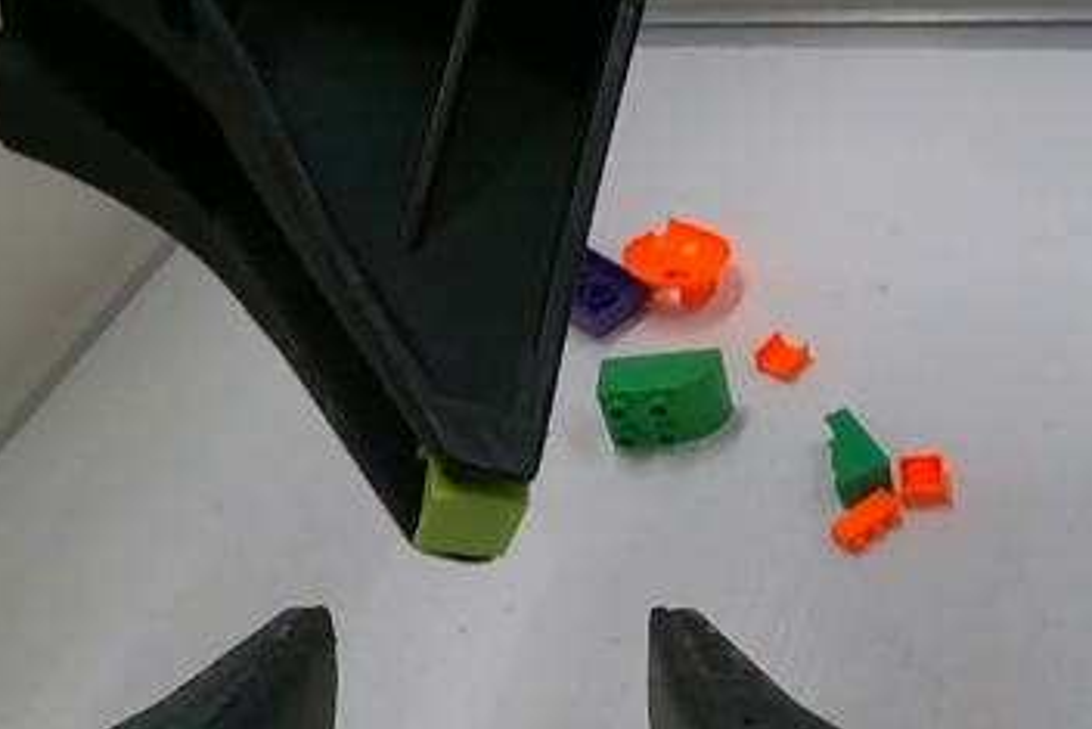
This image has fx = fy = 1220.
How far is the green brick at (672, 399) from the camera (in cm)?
47.1
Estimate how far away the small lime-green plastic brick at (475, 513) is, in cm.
16.5
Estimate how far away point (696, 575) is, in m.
0.437
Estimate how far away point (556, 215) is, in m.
0.174
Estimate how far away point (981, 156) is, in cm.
54.1
